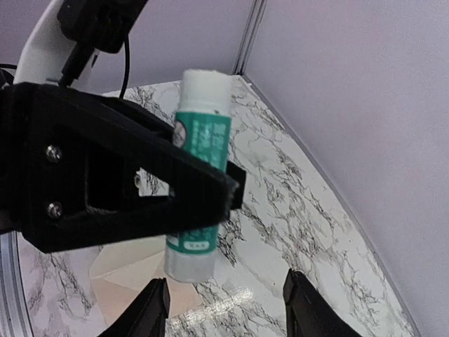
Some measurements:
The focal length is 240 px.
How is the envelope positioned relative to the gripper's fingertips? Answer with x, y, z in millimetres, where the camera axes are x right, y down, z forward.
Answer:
(-162, 120, 271)
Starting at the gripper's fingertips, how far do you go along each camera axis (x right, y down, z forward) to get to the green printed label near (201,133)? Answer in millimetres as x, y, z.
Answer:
(-6, -62, -19)
